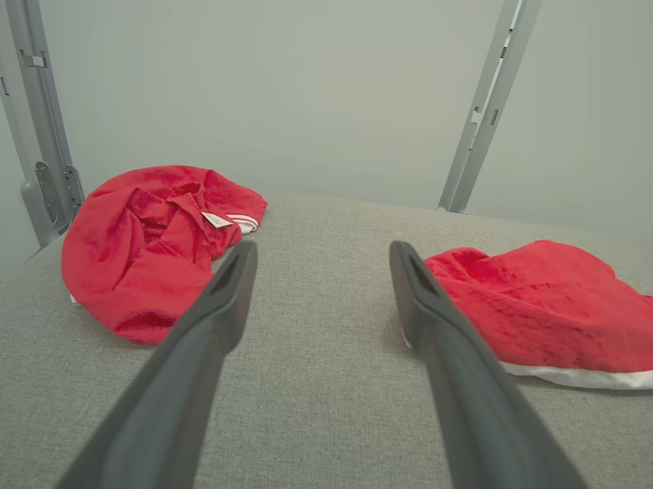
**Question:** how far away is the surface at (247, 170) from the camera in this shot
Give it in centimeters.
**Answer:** 83

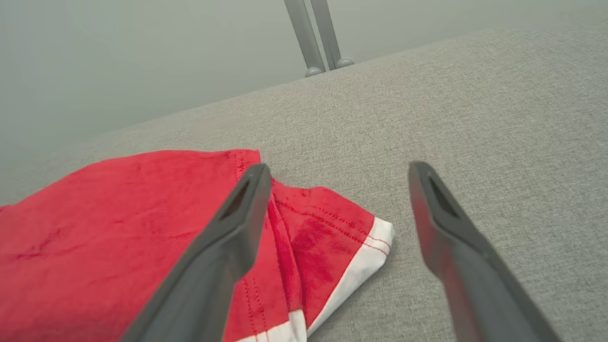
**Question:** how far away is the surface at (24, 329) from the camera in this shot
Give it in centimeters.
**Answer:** 18

